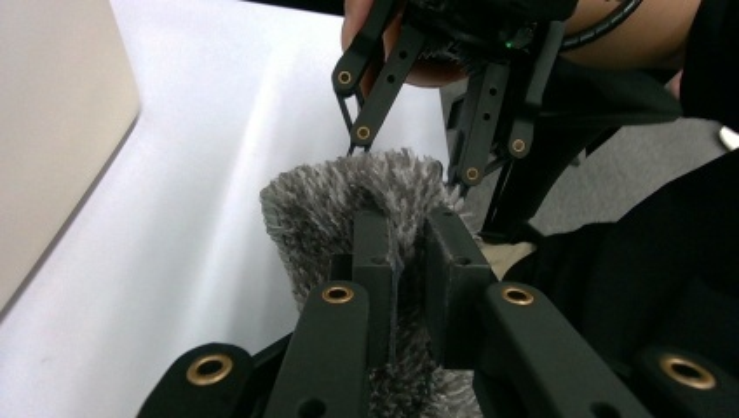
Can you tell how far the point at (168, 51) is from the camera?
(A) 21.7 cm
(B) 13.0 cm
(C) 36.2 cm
(C) 36.2 cm
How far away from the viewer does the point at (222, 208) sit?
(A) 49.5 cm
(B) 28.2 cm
(B) 28.2 cm
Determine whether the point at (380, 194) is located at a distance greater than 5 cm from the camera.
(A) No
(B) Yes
(B) Yes
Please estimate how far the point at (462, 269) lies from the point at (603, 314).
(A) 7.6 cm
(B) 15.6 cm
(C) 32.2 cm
(C) 32.2 cm
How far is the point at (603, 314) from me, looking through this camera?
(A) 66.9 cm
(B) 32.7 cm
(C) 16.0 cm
(B) 32.7 cm
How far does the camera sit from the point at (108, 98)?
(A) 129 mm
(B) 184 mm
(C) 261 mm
(C) 261 mm
